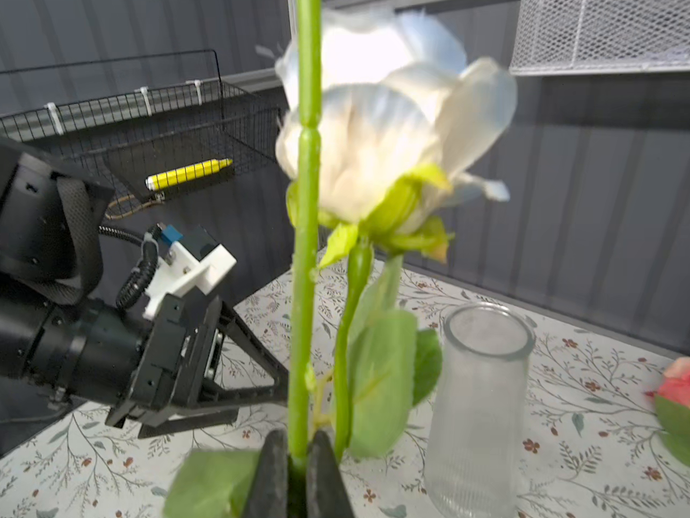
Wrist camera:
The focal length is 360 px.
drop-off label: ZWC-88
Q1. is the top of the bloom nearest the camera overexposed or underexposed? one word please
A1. overexposed

Q2. Depth reading at the tall white rose at <303, 212>?
A2. ~66 millimetres

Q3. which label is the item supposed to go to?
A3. label ZWC-88

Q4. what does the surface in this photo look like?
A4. it's a white surface with a floral and leafy vine pattern.

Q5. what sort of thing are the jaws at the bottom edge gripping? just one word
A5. stem

